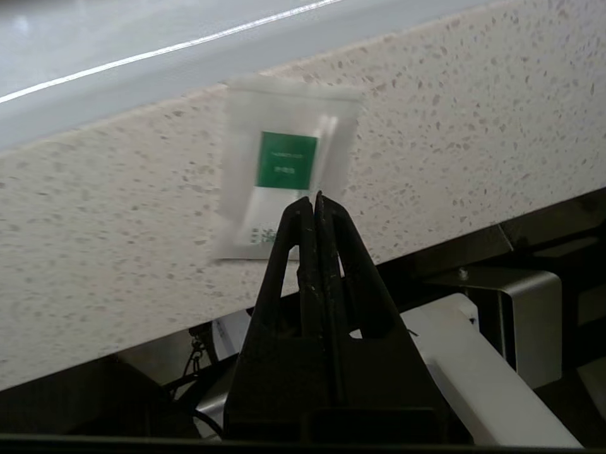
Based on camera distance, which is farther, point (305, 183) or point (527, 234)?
point (527, 234)

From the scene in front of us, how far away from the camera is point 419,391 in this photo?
7.3 centimetres

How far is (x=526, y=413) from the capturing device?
0.916ft

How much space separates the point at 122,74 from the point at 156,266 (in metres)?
0.157

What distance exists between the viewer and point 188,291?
233 millimetres

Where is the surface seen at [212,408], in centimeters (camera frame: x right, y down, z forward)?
(-8.1, 16.3, 36.1)

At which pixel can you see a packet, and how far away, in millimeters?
(286, 163), 214 millimeters

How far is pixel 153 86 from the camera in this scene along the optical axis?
0.969 ft

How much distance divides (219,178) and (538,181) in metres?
0.195

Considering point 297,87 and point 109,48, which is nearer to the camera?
point 297,87

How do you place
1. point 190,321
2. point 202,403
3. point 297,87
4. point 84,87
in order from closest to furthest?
1. point 297,87
2. point 190,321
3. point 84,87
4. point 202,403

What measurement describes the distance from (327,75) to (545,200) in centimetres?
16.5

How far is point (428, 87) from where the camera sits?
0.729ft

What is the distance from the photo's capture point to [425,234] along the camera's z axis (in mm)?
256

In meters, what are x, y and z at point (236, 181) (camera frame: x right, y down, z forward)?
(-0.035, -0.024, 0.213)

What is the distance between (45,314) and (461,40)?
0.267 m

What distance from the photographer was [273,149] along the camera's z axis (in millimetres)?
210

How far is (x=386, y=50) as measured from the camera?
21.0cm
